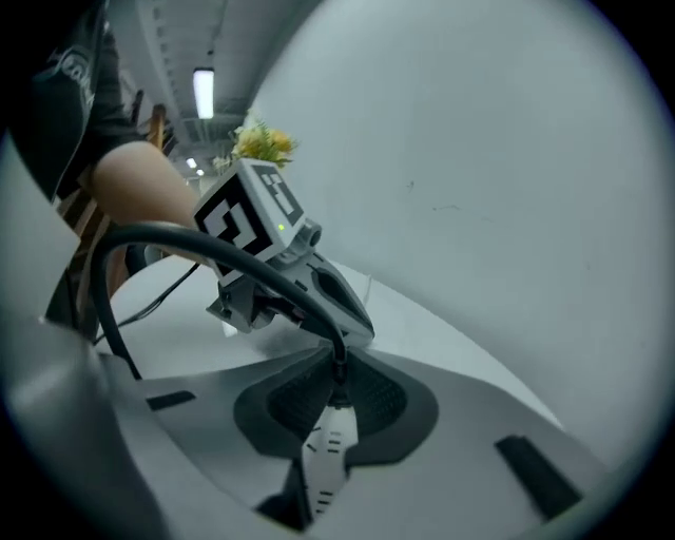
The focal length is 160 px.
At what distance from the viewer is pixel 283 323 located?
8.73 inches

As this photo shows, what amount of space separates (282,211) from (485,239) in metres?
0.28

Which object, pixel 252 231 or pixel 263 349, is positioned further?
pixel 263 349

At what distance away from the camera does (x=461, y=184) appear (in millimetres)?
206

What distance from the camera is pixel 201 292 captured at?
0.855 feet

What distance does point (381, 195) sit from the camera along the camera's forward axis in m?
0.34

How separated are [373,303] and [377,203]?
228 millimetres

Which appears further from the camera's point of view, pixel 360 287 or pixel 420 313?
pixel 360 287

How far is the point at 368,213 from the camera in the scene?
377 millimetres

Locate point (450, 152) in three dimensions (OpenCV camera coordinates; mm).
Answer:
(189, -201, 203)

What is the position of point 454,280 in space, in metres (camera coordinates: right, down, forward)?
(0.202, 0.018, 0.248)

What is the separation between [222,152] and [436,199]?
13.699ft

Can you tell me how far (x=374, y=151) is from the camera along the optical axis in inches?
12.60

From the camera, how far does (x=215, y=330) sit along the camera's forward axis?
0.19m

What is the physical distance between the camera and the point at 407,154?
26.5cm

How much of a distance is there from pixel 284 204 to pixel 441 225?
0.864ft

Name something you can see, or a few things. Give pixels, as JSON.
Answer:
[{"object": "black plug", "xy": [339, 389]}]

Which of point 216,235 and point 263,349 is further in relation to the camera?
point 263,349
